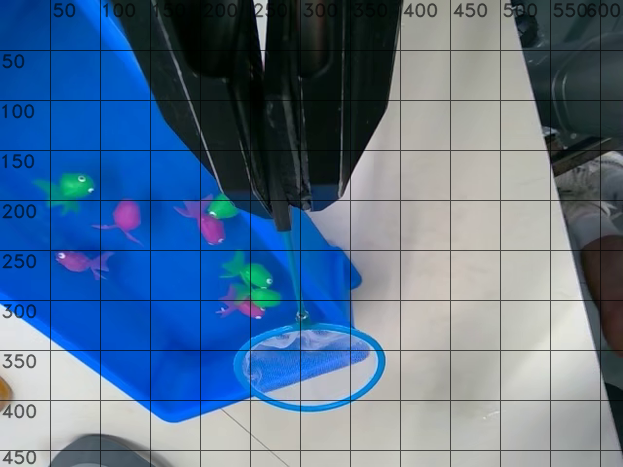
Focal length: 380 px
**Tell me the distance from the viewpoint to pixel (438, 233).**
Looks like 29.1 centimetres.

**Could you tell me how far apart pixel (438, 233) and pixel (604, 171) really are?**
I'd say 85.1 centimetres.

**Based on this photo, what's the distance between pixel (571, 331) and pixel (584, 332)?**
~1.1 centimetres

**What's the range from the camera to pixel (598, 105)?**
34.3 centimetres or so.

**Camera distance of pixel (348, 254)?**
Roughly 30.0 centimetres.

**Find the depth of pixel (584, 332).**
Looks like 33.9 centimetres.

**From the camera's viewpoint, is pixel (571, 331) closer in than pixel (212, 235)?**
No

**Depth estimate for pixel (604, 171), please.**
Depth: 88.3 centimetres.

